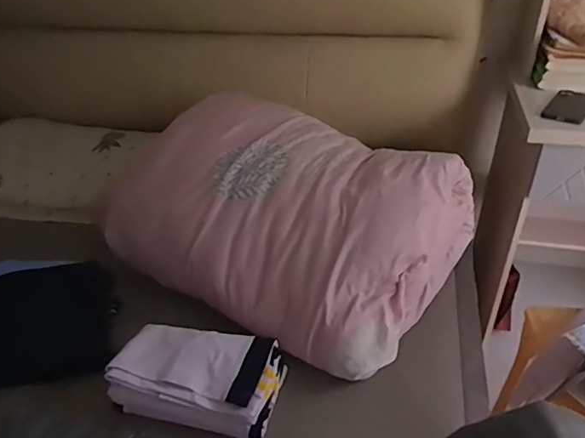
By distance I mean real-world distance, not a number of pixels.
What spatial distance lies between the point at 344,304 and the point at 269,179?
29.6 centimetres

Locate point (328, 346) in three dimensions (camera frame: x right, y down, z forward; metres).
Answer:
(0.057, 0.205, 0.785)

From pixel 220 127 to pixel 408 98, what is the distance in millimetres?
684

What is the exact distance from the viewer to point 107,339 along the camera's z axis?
92.2cm

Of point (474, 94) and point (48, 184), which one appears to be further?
point (474, 94)

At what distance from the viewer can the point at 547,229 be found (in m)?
1.686

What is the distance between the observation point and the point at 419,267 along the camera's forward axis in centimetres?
84.6

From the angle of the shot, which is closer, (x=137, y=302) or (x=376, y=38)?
(x=137, y=302)

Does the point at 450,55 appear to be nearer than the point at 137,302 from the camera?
No

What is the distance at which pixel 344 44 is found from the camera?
4.867 feet

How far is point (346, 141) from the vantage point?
1061 mm

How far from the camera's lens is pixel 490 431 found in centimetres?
52.7

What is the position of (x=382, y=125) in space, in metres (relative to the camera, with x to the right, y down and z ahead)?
(0.284, -0.294, 1.558)

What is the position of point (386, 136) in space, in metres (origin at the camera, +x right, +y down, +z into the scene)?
(0.298, -0.262, 1.574)

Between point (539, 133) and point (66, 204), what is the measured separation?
1.128 meters

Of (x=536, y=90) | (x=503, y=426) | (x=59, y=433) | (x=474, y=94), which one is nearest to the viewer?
(x=503, y=426)

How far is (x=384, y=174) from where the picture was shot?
3.014 ft

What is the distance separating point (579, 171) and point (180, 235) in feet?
2.751

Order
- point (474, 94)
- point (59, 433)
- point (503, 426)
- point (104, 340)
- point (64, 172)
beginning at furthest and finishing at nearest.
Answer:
1. point (474, 94)
2. point (64, 172)
3. point (104, 340)
4. point (59, 433)
5. point (503, 426)

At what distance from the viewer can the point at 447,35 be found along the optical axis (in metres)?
1.371

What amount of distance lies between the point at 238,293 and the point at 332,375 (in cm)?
21.5

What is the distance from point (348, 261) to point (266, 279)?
0.148 m

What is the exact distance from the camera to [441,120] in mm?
1506
